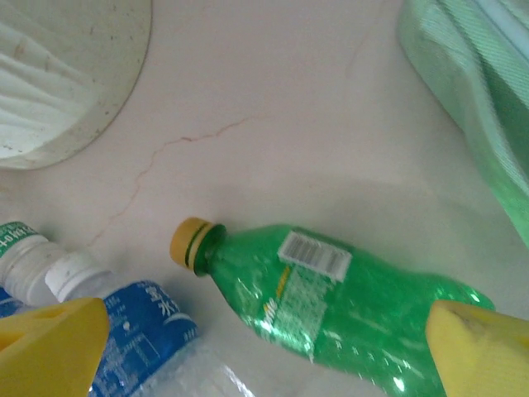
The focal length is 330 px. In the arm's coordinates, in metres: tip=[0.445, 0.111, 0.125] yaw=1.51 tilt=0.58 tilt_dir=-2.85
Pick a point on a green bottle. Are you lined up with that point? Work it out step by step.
Green bottle: at (312, 294)
Where the gripper would land: (292, 283)
Gap right in the image ≈ 0.009 m
Gap up in the image ≈ -0.004 m
Image right, in the arm's axes = (cos(yaw), sin(yaw)) = (cos(1.51), sin(1.51)) = (0.061, 0.998)
Image up, in the arm's axes = (-sin(yaw), cos(yaw)) = (-0.998, 0.061)
Move = gap right × image right + gap up × image up = 0.009 × (0.061, 0.998) + (-0.004) × (-0.998, 0.061) = (0.005, 0.009) m
Goal = tip + move = (0.445, 0.111) + (0.005, 0.009) = (0.450, 0.120) m
Distance to move = √(0.005² + 0.009²) = 0.010 m
Lined up (within 0.02 m)? 0.010 < 0.02, so yes
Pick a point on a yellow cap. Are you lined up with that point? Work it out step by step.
Yellow cap: at (188, 237)
Where the gripper would land: (292, 283)
Gap right in the image ≈ -0.061 m
Gap up in the image ≈ 0.018 m
Image right, in the arm's axes = (cos(yaw), sin(yaw)) = (cos(1.51), sin(1.51)) = (0.061, 0.998)
Image up, in the arm's axes = (-sin(yaw), cos(yaw)) = (-0.998, 0.061)
Move = gap right × image right + gap up × image up = -0.061 × (0.061, 0.998) + 0.018 × (-0.998, 0.061) = (-0.022, -0.060) m
Goal = tip + move = (0.445, 0.111) + (-0.022, -0.060) = (0.423, 0.051) m
Distance to move = √((-0.022)² + (-0.060)²) = 0.064 m
Lined up (within 0.02 m)? 0.064 ≥ 0.02, so no
